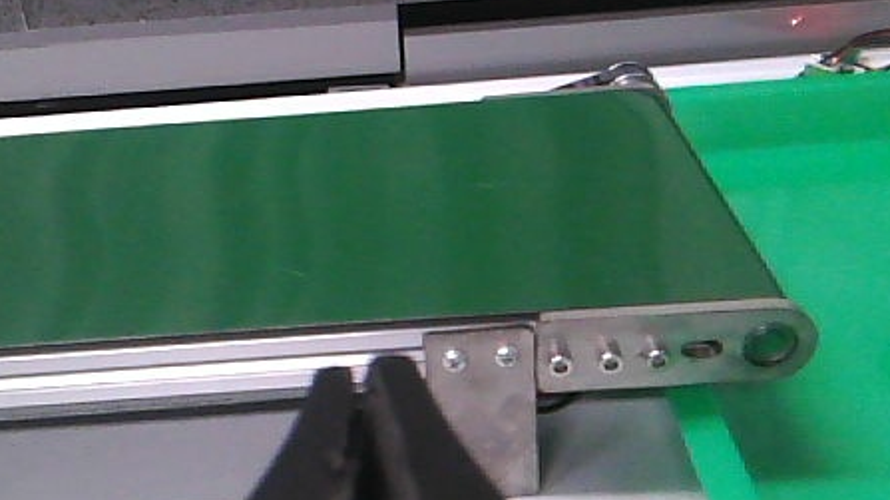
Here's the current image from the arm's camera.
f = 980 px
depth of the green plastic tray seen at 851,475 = 31.6 cm
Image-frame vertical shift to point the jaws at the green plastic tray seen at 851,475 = down
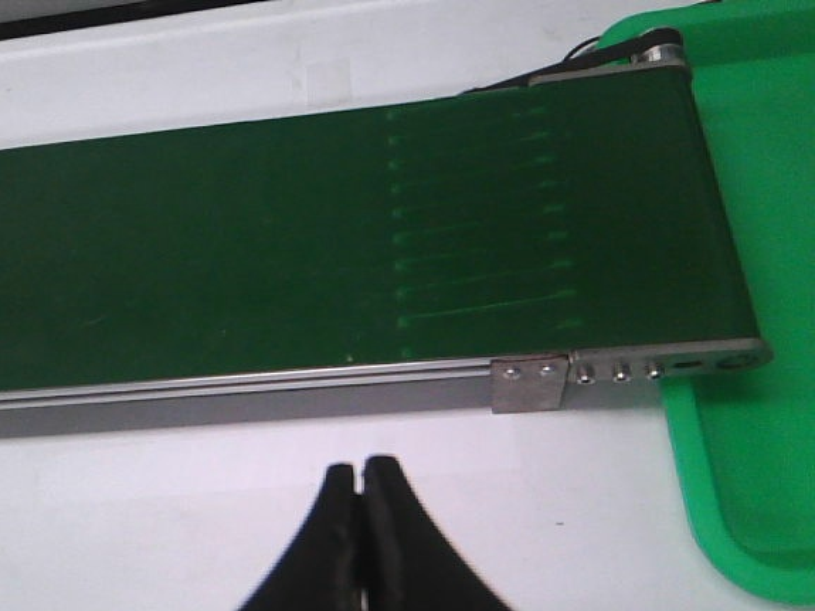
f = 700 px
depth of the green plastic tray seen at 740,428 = 33.9 cm
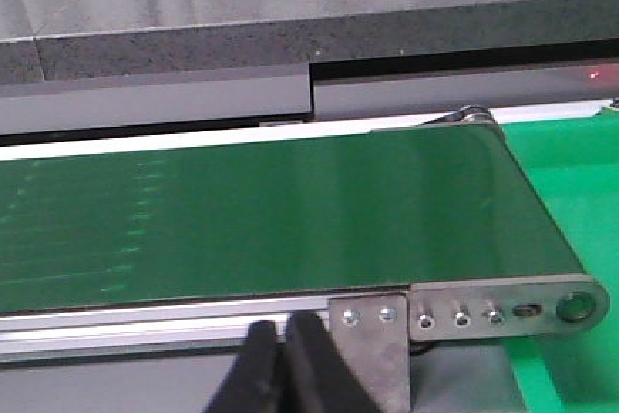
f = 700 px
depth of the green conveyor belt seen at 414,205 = 34.8 cm
